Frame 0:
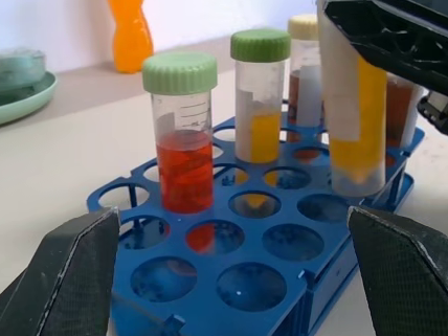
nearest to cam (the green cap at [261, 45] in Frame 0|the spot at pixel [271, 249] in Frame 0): spot at pixel [271, 249] in Frame 0
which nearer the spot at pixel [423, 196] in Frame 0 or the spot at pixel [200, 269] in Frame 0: spot at pixel [200, 269] in Frame 0
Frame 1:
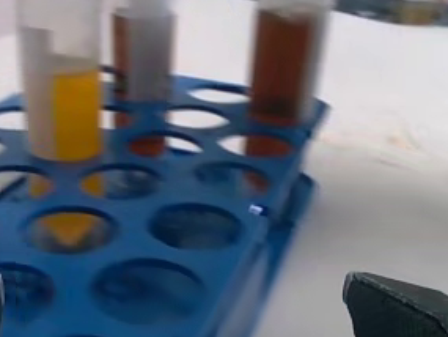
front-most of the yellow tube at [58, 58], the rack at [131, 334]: rack
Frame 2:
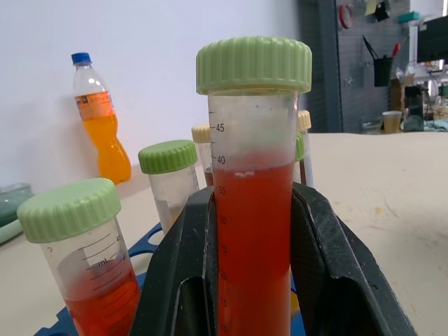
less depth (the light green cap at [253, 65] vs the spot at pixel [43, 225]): light green cap at [253, 65]
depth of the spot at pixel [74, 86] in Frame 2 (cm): 50.1
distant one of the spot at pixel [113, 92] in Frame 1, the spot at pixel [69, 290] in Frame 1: spot at pixel [113, 92] in Frame 1
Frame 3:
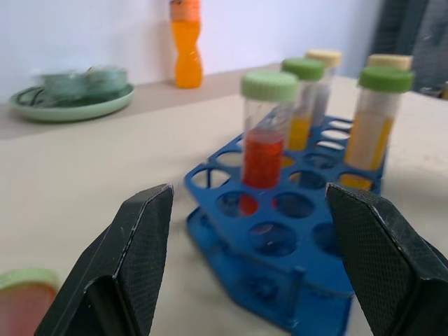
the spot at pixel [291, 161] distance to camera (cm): 23.2
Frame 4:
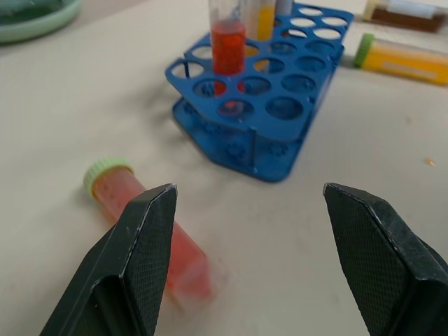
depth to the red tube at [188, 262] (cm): 14.6
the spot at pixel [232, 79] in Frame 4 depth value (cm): 22.7
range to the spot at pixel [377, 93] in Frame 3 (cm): 19.4
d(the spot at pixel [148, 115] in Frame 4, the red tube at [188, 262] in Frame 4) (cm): 16.5
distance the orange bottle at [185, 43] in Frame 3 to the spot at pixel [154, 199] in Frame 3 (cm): 56.2
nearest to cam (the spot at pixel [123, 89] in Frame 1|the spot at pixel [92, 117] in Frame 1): spot at pixel [92, 117] in Frame 1
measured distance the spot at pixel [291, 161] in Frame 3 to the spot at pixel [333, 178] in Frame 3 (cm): 3.8
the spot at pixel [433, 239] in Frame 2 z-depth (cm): 23.0
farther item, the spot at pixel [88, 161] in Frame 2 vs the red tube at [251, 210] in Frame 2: spot at pixel [88, 161] in Frame 2
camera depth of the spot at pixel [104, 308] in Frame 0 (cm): 8.3
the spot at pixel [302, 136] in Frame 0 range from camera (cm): 29.6
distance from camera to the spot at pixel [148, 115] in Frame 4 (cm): 26.6
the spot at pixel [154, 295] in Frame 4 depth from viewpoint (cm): 7.4
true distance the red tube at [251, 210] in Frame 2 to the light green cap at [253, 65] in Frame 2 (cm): 3.8
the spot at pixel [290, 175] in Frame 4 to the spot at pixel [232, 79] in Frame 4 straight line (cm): 9.1
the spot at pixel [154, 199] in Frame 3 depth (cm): 8.2
